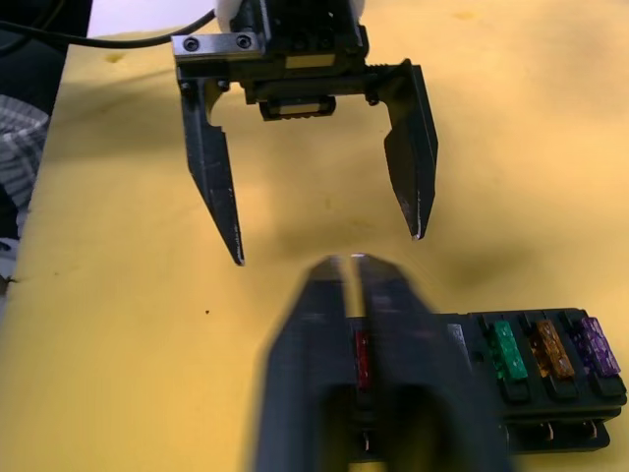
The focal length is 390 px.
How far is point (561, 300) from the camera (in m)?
0.18
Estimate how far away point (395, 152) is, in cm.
17.3
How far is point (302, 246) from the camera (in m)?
0.20
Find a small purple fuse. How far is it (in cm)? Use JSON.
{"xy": [591, 341], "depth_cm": 13.6}
